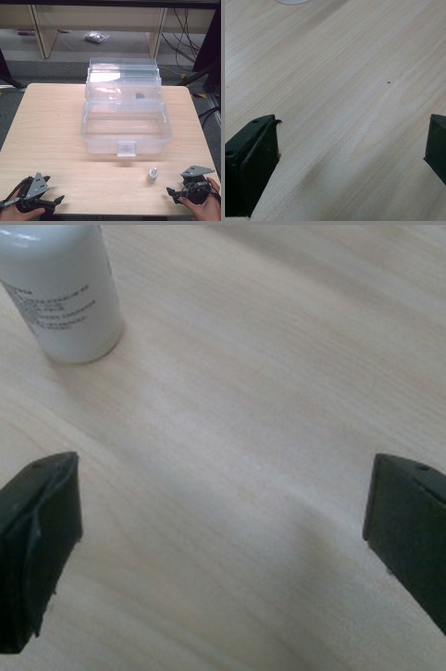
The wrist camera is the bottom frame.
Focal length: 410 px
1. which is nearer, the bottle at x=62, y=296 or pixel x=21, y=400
the bottle at x=62, y=296
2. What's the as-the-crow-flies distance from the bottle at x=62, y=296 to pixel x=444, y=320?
129 millimetres
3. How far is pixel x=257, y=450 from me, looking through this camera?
130 millimetres
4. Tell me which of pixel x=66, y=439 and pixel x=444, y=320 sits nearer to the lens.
pixel x=66, y=439
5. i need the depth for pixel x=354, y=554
123 millimetres
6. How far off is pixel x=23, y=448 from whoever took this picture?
125 millimetres
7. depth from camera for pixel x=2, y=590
60 millimetres
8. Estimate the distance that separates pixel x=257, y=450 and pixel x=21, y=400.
80 millimetres
